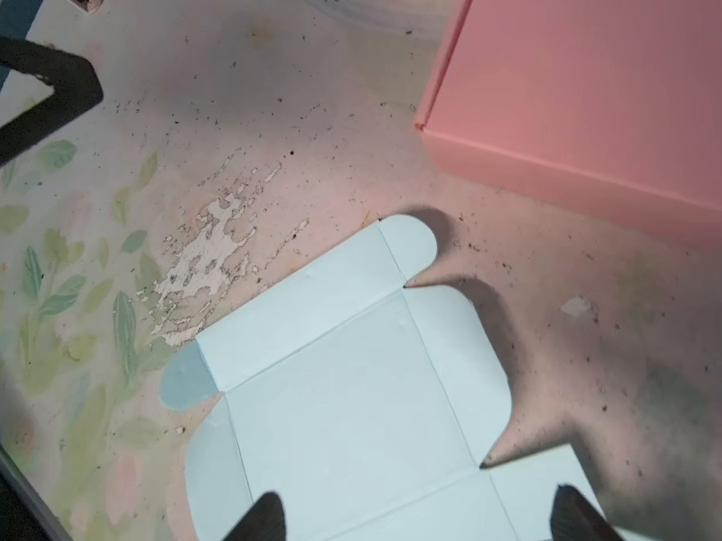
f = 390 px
Operator: Was the camera aimed too far right to have the pink box near (627, 82) centred?
Robot: No.
Operator: When adding a border on one side to centre the pink box near (627, 82), which side gets the border, right or left?
Robot: Right.
